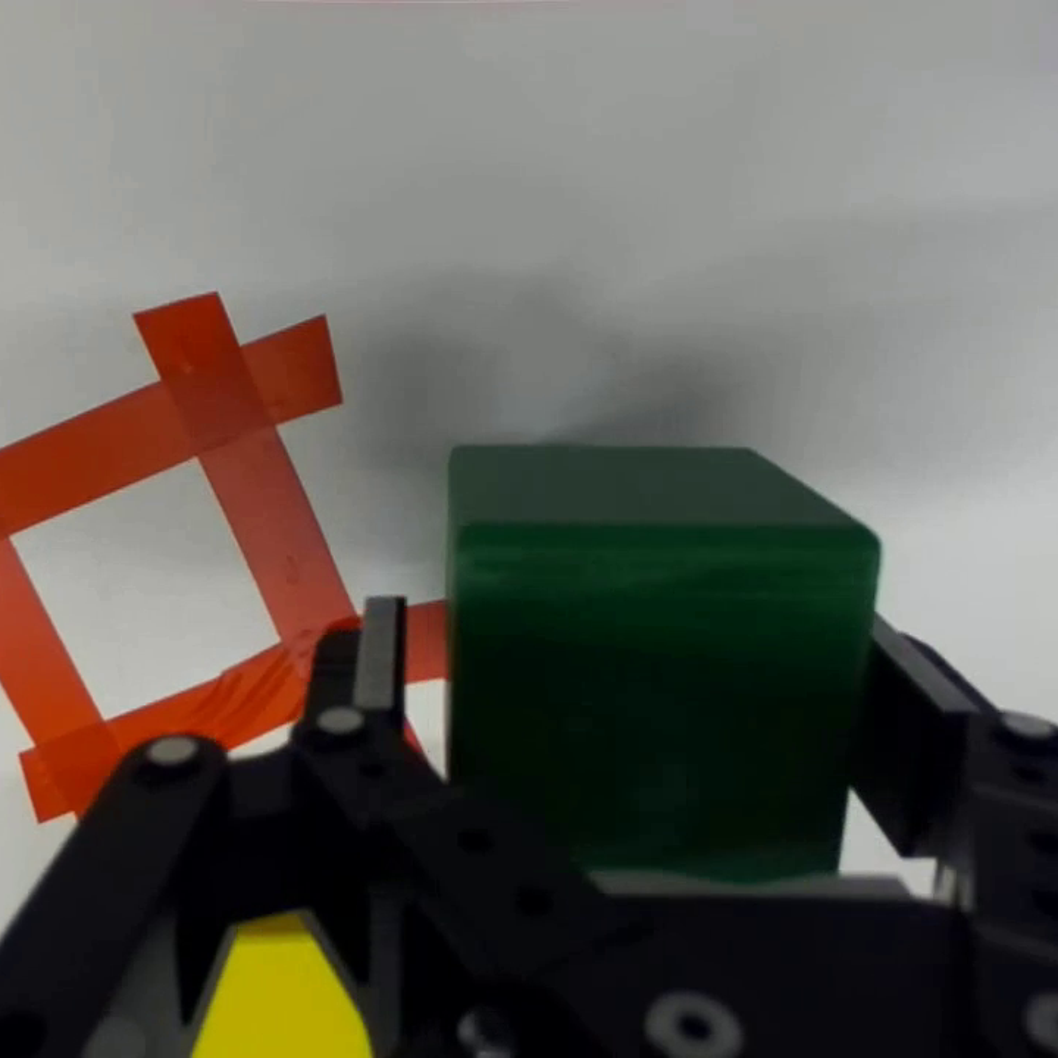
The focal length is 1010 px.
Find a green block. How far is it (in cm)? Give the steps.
Position in the image: (659, 575)
Edge pixels: (450, 657), (861, 669)
Span in pixels = sqrt((861 - 450)^2 + (669 - 657)^2) = 411 px
Actual span ≈ 5.6 cm
Distance = focal length * actual span / span in pixels = 1010 * 5.6 / 411 = 13.8 cm
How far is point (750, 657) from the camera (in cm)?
13.6
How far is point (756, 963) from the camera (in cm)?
8.1
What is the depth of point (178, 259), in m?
0.205
